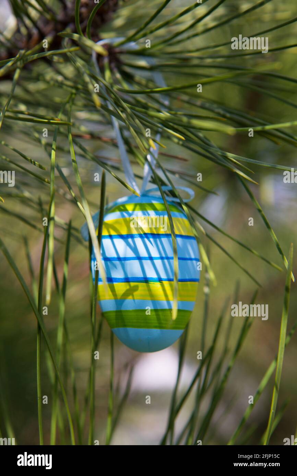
Is the easter egg ornament the larger one, or is the white ribbon?
=> Probably the easter egg ornament.
Could you tell me the width of the easter egg ornament? In cm, please.
=> Something like 4.0 cm.
